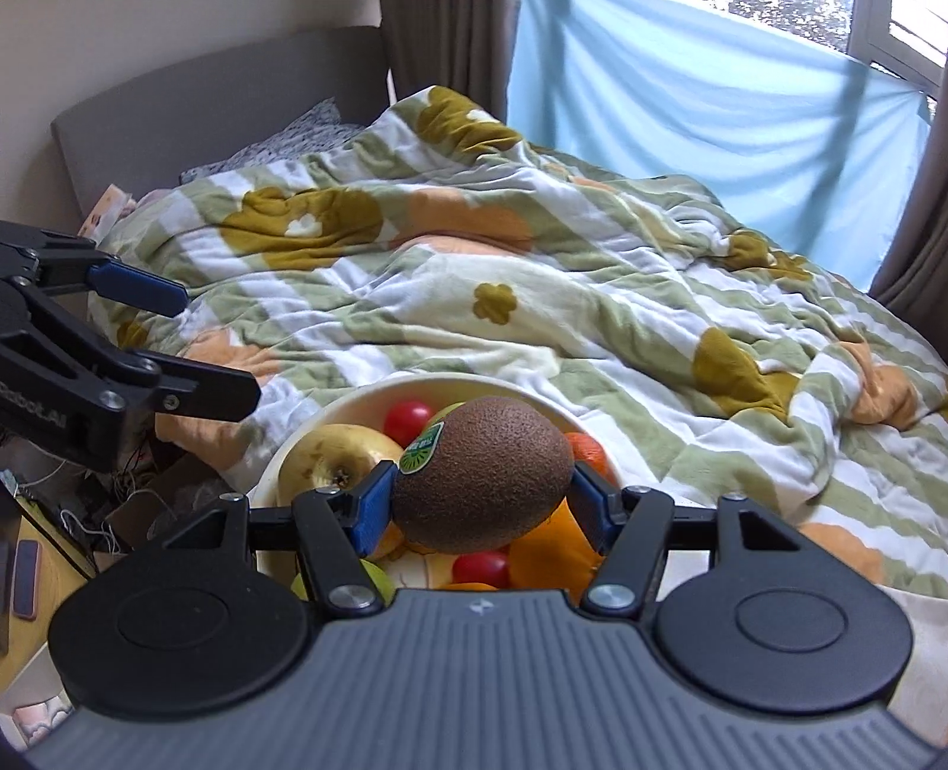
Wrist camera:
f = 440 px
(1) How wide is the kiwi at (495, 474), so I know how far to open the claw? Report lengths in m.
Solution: 0.038 metres.
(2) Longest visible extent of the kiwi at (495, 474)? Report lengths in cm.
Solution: 5.4 centimetres.
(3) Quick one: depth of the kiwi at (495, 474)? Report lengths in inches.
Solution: 4.5 inches.
